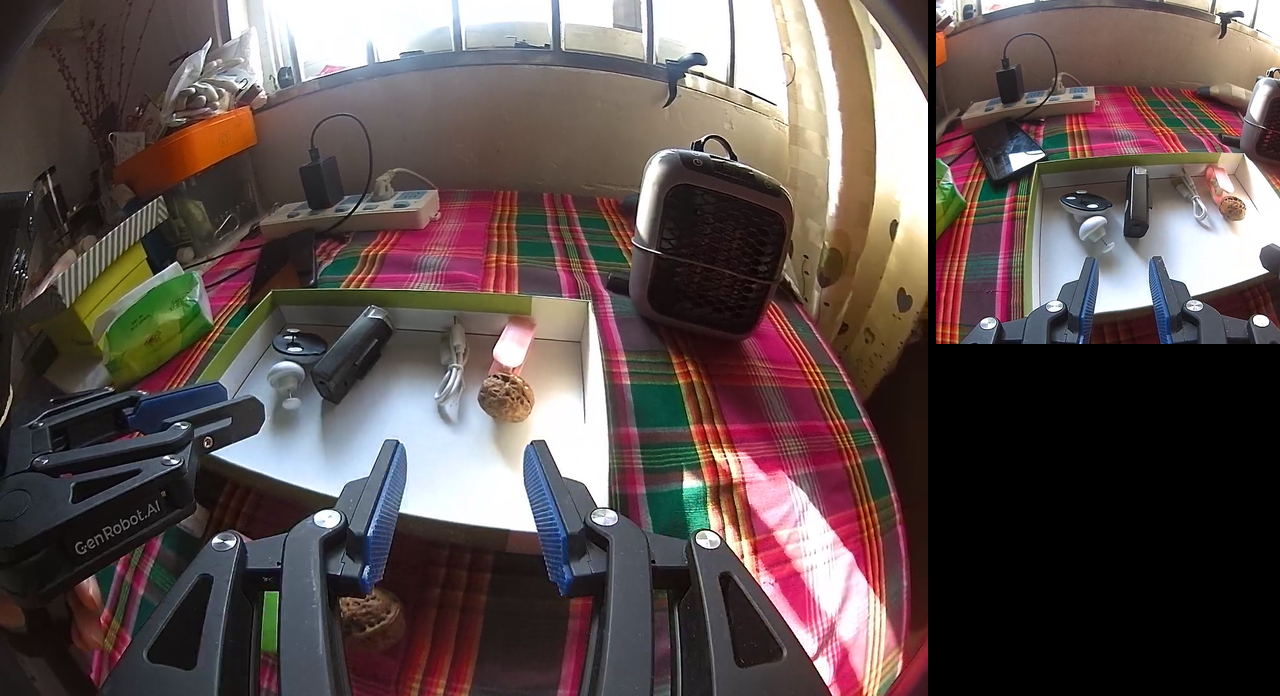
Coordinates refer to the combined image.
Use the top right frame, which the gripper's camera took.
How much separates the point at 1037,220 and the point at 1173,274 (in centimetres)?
12.7

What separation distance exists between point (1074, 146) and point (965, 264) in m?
0.199

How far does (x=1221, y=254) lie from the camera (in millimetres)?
175

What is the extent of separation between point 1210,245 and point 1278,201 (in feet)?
0.301

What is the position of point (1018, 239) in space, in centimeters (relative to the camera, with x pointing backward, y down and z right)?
(-18.8, 6.0, -8.5)

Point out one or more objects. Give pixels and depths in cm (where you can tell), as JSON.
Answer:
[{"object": "white cable", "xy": [1197, 203]}, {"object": "walnut", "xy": [1230, 207], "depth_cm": 19.2}, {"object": "white knob", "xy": [1093, 230], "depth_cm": 17.0}, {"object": "grey heater", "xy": [1278, 116], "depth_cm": 23.5}, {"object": "phone", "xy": [1007, 149], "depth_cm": 28.1}, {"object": "black charger", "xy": [1010, 84], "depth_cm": 34.8}]

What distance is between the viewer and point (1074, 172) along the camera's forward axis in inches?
8.92

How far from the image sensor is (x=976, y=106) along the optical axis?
38.0 cm

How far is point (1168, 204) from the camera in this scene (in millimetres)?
220

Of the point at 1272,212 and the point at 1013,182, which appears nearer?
the point at 1272,212

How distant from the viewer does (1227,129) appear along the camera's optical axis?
0.369 metres

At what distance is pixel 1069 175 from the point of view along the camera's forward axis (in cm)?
22.8

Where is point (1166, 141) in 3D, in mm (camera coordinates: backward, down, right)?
(-316, -47, 84)

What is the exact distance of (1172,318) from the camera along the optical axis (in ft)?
0.211

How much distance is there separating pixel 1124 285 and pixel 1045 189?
131 millimetres

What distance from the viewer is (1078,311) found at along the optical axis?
2.77 inches

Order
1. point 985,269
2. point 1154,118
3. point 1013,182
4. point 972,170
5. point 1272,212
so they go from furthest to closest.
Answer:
point 1154,118 → point 972,170 → point 1013,182 → point 1272,212 → point 985,269

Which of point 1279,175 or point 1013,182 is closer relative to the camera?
point 1013,182
